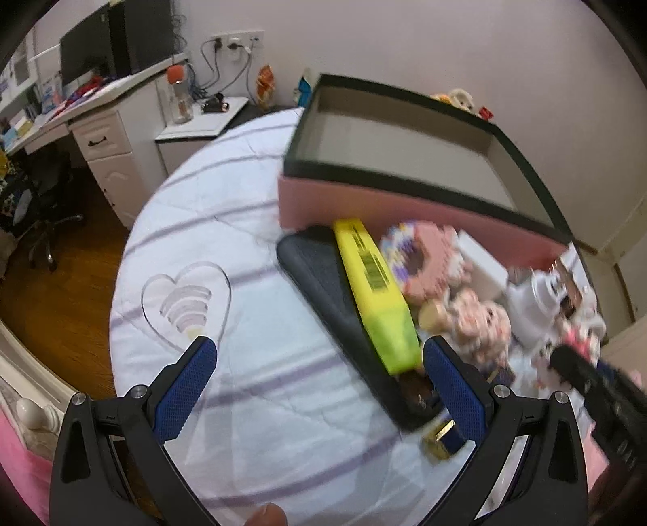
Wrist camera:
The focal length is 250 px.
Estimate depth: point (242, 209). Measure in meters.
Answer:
0.185
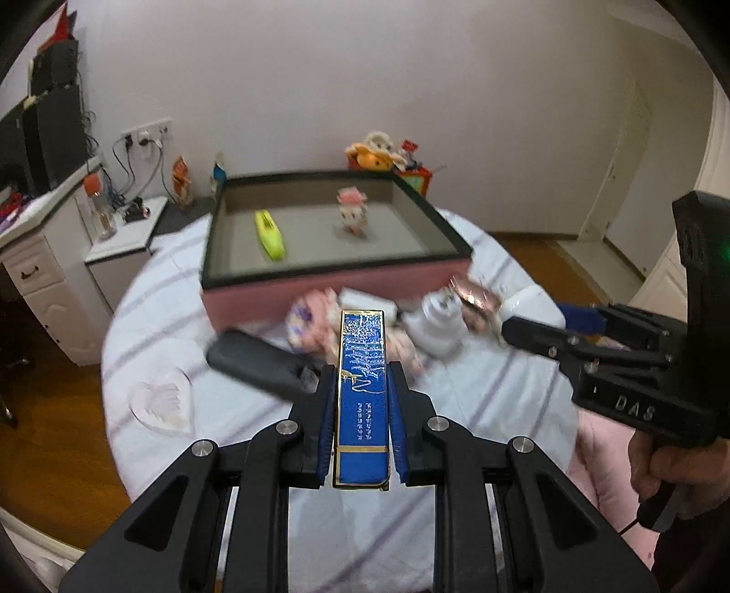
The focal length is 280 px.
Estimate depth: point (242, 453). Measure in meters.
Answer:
0.067
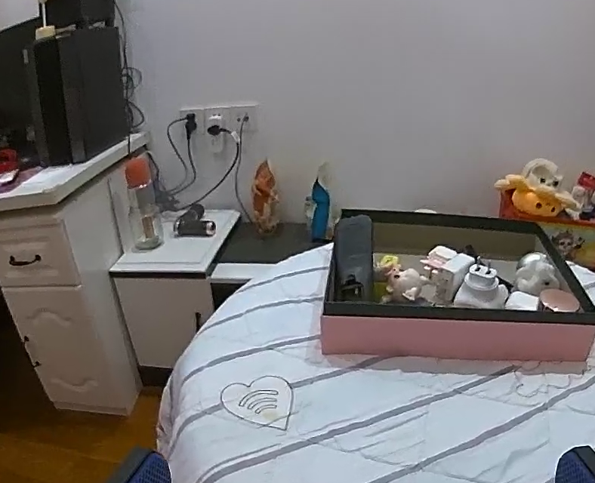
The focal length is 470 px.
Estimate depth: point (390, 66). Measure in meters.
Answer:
1.282
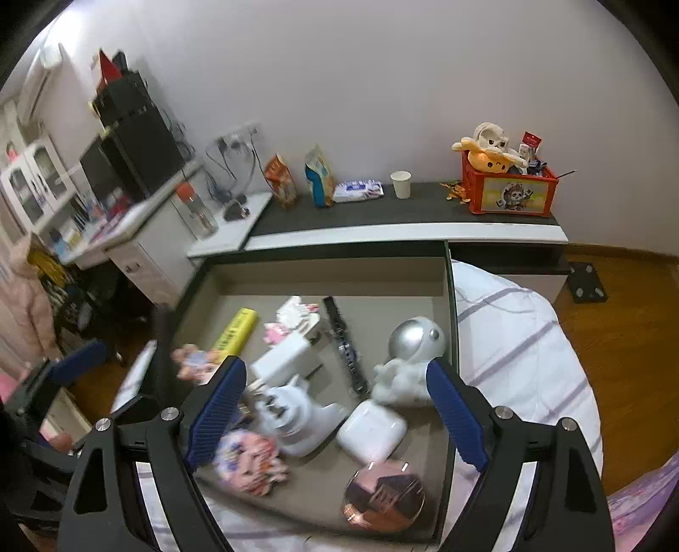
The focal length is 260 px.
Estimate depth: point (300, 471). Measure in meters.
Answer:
0.170
